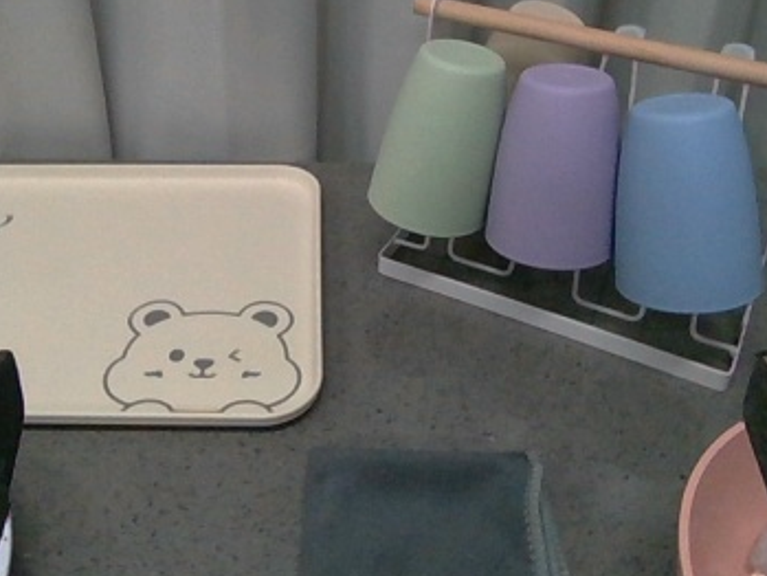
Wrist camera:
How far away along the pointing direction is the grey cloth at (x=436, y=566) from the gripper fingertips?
183 millimeters
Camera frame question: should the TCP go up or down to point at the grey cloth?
Down
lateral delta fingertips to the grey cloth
Right 56 millimeters
